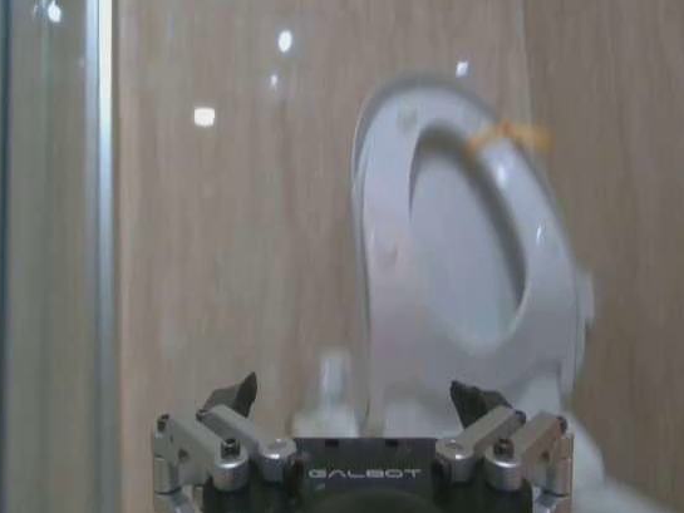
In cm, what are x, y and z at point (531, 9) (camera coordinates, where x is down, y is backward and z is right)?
(-52.2, -115.0, 53.2)

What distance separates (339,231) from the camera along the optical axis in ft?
3.062

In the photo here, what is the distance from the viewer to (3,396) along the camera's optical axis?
0.687m

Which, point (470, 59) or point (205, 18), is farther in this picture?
point (470, 59)

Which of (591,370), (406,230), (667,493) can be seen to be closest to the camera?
(406,230)

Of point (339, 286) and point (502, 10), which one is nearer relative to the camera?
point (339, 286)

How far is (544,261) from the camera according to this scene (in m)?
0.657

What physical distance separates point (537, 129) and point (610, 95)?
8.68 inches

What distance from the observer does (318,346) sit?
88.7 centimetres

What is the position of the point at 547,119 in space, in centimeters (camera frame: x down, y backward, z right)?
(-27.6, -109.7, 55.2)

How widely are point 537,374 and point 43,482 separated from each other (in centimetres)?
82.9

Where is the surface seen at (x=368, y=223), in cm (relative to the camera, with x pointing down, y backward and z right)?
(-3.7, -61.4, 3.8)

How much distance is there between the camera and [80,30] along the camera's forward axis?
0.821m

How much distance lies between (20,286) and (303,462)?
2.689 ft

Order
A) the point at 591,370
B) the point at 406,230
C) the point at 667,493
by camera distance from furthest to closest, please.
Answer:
1. the point at 591,370
2. the point at 667,493
3. the point at 406,230

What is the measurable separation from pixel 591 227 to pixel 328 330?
0.651 m

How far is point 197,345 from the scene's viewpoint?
31.90 inches

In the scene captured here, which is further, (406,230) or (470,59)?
(470,59)

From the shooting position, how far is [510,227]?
689 millimetres

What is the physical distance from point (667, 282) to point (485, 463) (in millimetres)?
902

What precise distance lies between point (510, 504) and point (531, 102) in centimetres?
120.0

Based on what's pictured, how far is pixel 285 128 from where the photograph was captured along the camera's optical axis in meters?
0.920

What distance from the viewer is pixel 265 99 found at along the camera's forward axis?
914mm
